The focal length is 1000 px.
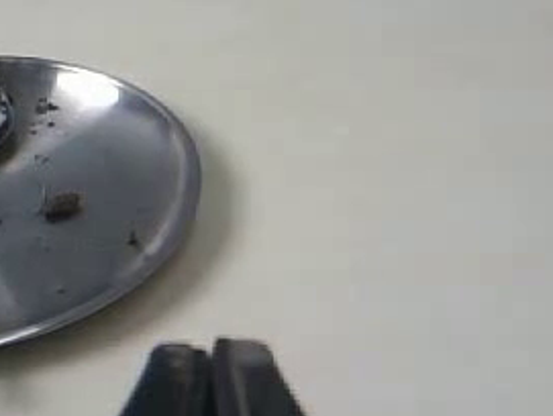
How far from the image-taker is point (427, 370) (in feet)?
1.223

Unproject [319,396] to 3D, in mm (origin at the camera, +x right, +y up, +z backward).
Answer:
(15, -66, -361)

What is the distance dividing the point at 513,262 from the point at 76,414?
0.188 metres

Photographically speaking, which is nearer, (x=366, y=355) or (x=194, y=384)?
(x=194, y=384)

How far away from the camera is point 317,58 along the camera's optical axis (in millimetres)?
548

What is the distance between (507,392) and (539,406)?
0.012 meters

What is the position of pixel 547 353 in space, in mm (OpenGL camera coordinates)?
(100, -53, -383)

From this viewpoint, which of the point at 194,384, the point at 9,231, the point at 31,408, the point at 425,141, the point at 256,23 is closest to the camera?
the point at 194,384

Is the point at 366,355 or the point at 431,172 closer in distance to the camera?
the point at 366,355

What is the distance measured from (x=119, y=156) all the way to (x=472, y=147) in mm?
168

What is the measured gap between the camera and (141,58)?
54.0 cm

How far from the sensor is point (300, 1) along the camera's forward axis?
602 millimetres

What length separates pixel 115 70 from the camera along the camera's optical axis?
529mm

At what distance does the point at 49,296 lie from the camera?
1.252 ft

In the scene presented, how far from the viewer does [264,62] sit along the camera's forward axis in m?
0.542

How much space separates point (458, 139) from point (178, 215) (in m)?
0.154

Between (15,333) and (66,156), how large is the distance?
0.120 metres

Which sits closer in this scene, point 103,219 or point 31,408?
point 31,408

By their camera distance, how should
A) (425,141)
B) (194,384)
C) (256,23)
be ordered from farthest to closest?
(256,23) → (425,141) → (194,384)

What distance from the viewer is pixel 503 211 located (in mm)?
449

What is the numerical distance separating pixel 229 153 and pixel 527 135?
146mm

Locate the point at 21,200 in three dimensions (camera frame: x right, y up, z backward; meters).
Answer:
(-0.110, 0.003, -0.429)

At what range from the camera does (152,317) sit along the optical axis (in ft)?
1.266
